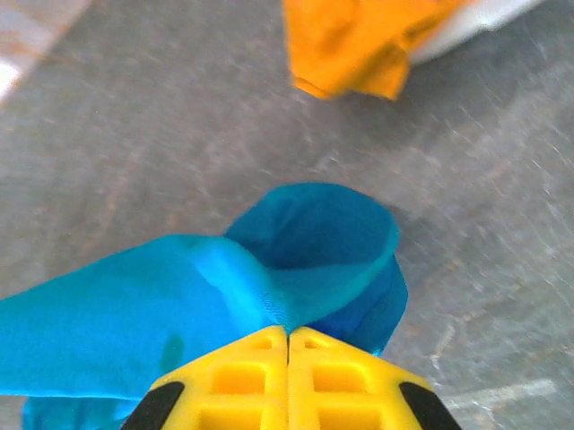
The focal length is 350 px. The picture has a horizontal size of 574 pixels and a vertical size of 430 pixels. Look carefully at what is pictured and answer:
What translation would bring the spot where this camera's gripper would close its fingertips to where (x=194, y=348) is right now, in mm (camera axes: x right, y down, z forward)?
(-52, 39, 95)

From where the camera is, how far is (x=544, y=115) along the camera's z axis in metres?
0.249

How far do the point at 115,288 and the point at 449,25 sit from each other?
0.769 feet

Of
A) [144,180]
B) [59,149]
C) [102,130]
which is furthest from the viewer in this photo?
[59,149]

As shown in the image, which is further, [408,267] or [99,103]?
[99,103]

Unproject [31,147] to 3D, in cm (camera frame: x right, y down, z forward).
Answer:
(-41.1, -10.3, 55.1)

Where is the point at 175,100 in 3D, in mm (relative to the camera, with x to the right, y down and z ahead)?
(-136, -131, 410)

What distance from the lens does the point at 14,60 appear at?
54.4cm

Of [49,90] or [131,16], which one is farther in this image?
[49,90]

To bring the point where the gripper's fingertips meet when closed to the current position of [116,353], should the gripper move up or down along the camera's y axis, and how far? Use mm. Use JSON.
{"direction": "down", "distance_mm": 45}

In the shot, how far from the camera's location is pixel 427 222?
28.6cm

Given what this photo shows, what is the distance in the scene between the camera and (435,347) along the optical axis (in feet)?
0.929

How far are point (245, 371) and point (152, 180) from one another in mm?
399

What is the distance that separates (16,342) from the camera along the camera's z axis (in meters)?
0.202

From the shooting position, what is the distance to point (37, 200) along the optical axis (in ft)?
1.789

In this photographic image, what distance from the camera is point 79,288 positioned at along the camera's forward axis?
0.205 metres

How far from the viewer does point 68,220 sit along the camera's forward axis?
0.508 metres

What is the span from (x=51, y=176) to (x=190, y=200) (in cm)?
28.2

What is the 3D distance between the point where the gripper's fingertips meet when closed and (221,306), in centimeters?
9.6

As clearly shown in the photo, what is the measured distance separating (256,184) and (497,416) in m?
0.282

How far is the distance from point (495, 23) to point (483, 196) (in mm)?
129

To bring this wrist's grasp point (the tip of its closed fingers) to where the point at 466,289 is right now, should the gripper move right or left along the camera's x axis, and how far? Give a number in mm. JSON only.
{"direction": "right", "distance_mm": 137}

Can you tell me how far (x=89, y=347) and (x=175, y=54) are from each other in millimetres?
338

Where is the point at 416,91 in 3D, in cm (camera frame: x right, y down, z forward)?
(10.4, -10.0, 28.8)

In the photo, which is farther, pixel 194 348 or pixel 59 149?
pixel 59 149

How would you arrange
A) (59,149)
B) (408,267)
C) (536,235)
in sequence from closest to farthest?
(536,235) → (408,267) → (59,149)

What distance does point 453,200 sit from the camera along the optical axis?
277 millimetres
